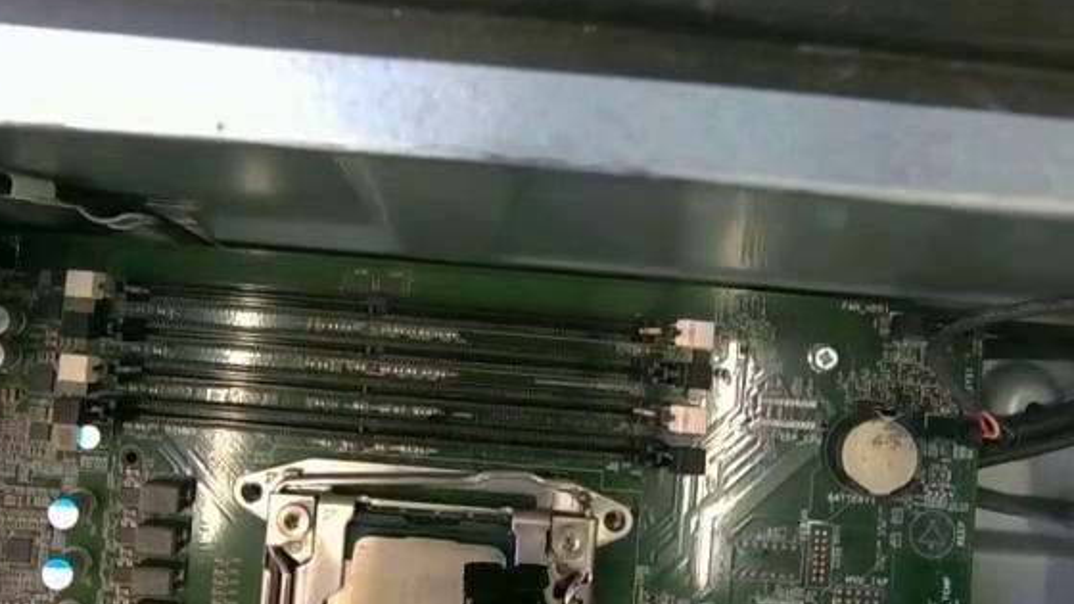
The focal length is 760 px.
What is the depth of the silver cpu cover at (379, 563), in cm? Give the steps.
Actual size: about 8.2 cm
Opposite edges: (265, 567), (593, 557)
Size in pixels = sqrt((593 - 265)^2 + (567 - 557)^2) = 328 px
Distance = focal length * actual size / size in pixels = 760 * 8.2 / 328 = 19.0 cm
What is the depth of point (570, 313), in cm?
19.7
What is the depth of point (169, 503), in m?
0.189
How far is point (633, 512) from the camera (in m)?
0.197
